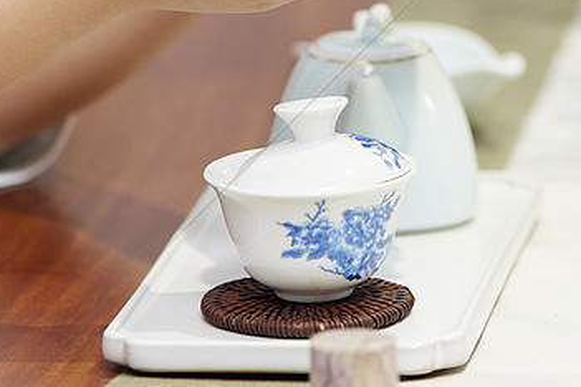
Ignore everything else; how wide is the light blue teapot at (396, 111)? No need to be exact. Around 0.1 meters.
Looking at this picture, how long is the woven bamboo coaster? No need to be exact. Around 0.1 meters.
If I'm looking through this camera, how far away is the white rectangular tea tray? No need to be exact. Around 1.2 meters.
